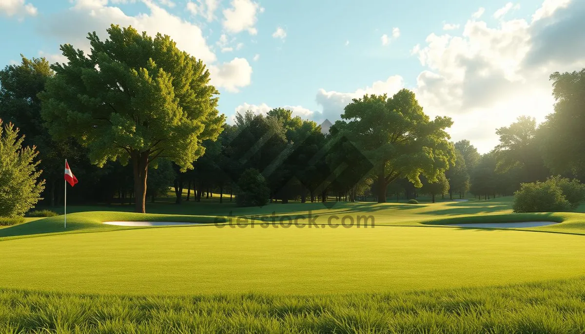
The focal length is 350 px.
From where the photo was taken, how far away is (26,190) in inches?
953

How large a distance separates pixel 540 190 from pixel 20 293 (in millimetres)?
34579

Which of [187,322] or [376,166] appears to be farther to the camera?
[376,166]

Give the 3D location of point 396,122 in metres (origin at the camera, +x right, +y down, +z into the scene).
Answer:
(12.93, -5.51, 43.50)

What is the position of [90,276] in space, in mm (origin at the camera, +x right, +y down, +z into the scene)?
(-3172, 1730, 5484)

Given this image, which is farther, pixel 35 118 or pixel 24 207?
pixel 35 118

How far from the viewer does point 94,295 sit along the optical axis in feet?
14.5

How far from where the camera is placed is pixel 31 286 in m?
4.96

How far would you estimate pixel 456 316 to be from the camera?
3721 mm

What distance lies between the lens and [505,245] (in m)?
9.59

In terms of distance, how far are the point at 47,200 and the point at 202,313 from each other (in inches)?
2374

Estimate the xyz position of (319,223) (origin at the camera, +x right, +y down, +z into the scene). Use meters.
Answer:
(1.94, 4.12, 25.50)

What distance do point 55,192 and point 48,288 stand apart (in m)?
58.9

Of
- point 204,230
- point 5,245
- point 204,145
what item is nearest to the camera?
point 5,245

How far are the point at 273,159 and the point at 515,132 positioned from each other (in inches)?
1698

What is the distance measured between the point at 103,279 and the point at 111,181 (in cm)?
5801

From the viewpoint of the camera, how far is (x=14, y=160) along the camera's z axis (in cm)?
2425

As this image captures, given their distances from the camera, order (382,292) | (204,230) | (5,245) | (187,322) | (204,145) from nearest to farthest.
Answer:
(187,322), (382,292), (5,245), (204,230), (204,145)

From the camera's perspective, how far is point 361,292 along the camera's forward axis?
4477mm

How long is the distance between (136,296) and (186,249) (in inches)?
189

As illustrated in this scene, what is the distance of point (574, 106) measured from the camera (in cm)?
3788

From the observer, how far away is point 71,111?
2695 cm

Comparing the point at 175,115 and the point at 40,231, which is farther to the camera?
the point at 175,115
